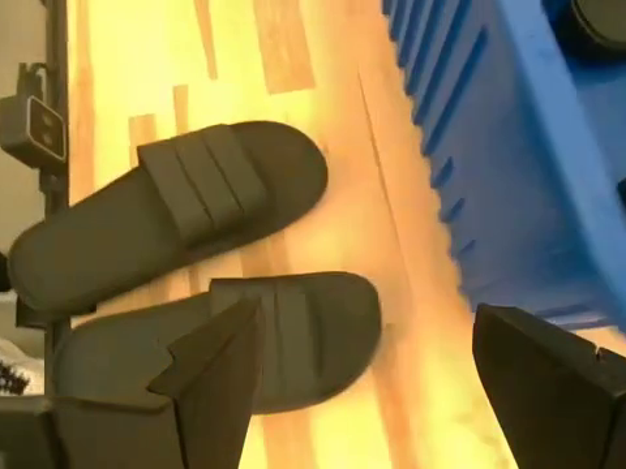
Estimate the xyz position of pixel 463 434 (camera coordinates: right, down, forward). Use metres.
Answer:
(0.113, 0.150, 0.310)

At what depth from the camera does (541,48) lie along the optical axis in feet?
0.55

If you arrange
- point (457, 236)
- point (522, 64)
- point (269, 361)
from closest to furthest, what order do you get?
point (522, 64) < point (269, 361) < point (457, 236)

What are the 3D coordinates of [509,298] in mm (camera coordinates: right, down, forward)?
(122, 40, 258)

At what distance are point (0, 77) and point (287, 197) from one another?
5.017 ft

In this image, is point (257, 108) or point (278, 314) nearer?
point (278, 314)

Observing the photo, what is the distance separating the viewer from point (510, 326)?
83mm

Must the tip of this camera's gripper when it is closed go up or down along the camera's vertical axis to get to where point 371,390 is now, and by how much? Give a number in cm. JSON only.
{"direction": "down", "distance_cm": 10.1}

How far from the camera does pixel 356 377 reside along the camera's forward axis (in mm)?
300

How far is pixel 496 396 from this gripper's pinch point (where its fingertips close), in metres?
0.04

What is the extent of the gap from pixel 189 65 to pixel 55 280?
22.8 cm

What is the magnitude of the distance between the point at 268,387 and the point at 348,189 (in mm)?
177

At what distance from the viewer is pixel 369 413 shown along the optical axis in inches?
12.52

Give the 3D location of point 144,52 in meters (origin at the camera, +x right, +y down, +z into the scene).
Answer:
(-0.164, -0.177, 0.414)

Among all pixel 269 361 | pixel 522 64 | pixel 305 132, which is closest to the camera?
pixel 522 64

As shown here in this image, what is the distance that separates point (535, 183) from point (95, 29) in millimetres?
432

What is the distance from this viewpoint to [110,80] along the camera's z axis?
0.41 metres

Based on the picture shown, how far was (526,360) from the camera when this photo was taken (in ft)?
0.26

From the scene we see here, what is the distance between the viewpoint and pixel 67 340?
1.065 feet

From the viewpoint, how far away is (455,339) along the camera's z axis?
33.0cm

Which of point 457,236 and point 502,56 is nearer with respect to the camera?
point 502,56

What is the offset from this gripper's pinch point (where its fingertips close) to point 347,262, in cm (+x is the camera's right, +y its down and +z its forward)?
(1.5, 0.4, 24.1)

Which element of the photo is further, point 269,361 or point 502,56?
point 269,361

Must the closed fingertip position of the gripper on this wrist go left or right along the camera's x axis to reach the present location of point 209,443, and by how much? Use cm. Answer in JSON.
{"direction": "left", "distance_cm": 3.1}

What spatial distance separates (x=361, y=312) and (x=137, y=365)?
0.17m

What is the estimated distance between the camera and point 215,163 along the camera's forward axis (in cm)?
32.1

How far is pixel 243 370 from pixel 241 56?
38.4 cm
